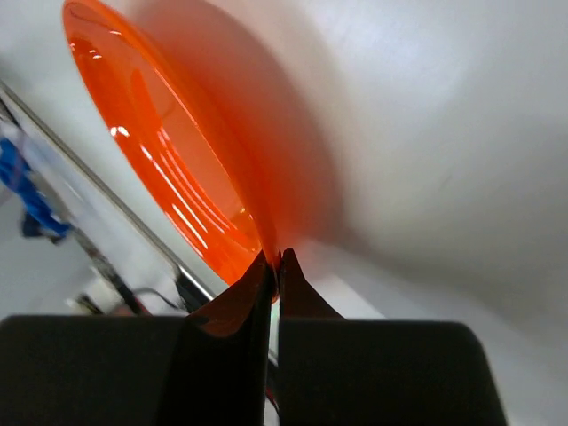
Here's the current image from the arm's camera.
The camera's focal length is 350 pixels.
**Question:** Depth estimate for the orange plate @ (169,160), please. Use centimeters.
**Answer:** 19.8 centimeters.

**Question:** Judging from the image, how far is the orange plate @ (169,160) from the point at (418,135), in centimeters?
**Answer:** 15.2 centimeters.

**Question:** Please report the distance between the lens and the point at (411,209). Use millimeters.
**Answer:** 100 millimeters.

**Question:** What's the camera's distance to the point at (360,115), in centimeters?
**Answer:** 9.3 centimeters.

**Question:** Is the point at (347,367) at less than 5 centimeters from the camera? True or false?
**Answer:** True.

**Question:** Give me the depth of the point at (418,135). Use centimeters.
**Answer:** 8.5 centimeters.

